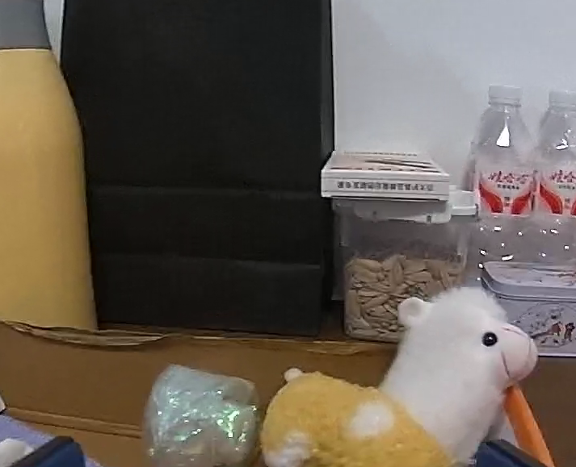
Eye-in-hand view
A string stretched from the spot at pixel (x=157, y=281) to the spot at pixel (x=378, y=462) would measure 0.35 m.
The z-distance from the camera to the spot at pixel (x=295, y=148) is 0.50 m.
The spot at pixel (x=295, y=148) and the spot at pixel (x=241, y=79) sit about 0.07 m from each other.
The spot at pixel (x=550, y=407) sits 0.38 m from the camera.
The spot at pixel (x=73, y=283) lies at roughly 0.46 m from the camera.
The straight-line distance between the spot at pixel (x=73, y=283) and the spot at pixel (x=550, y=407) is 0.37 m.
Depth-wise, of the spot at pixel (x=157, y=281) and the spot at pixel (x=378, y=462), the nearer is the spot at pixel (x=378, y=462).
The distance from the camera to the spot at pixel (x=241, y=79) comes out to 0.50 m.
